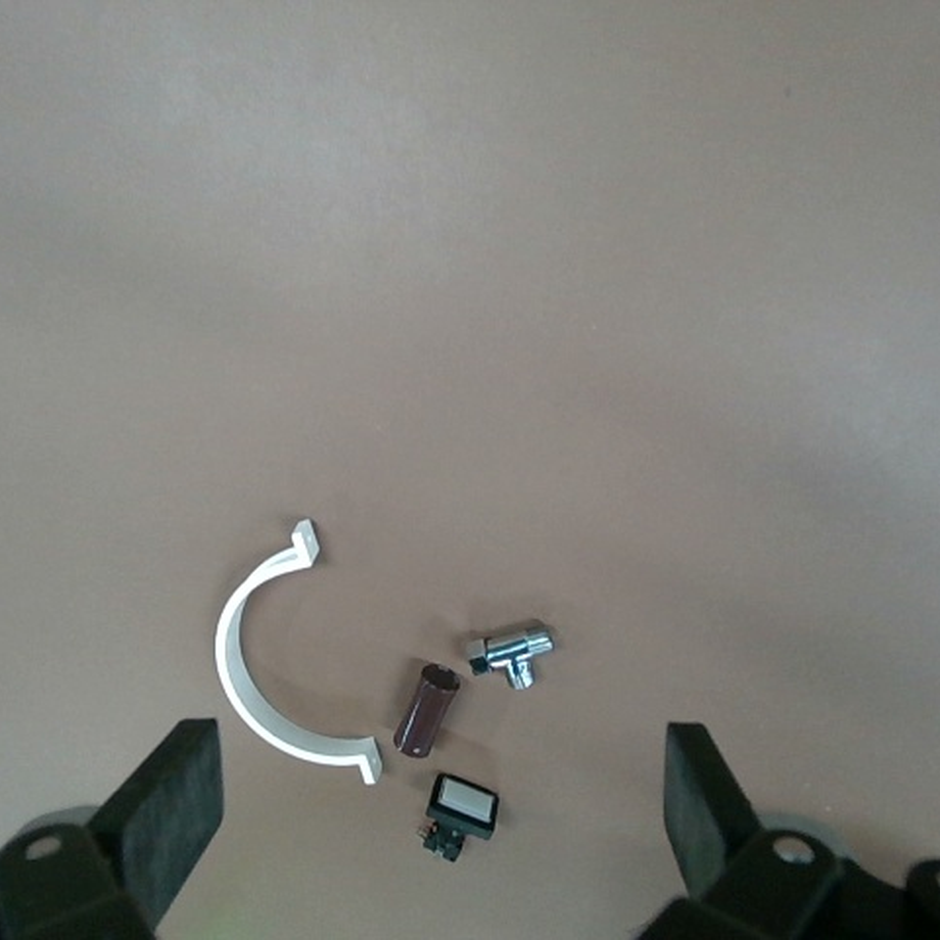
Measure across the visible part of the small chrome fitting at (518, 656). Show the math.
Physical size ≈ 5.9 cm
Edges: (473, 672), (553, 645)
Size in pixels = √((553 - 473)² + (672 - 645)²) = 84 px
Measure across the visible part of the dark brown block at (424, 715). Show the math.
Physical size ≈ 6.6 cm
Edges: (407, 754), (445, 668)
Size in pixels = √((445 - 407)² + (754 - 668)²) = 94 px
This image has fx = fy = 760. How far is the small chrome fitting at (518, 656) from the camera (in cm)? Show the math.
Distance = focal length · physical size / size in pixels = 760 · 5.9 / 84 = 53.4 cm
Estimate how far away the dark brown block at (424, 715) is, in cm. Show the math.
Distance = focal length · physical size / size in pixels = 760 · 6.6 / 94 = 53.4 cm
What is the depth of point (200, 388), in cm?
51.0
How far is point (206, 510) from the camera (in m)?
0.531
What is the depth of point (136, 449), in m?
0.524
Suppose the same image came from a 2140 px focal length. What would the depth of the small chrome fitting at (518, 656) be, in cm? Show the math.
Distance = focal length · physical size / size in pixels = 2140 · 5.9 / 84 = 150.3 cm
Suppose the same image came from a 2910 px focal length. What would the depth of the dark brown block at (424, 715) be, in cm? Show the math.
Distance = focal length · physical size / size in pixels = 2910 · 6.6 / 94 = 204.3 cm
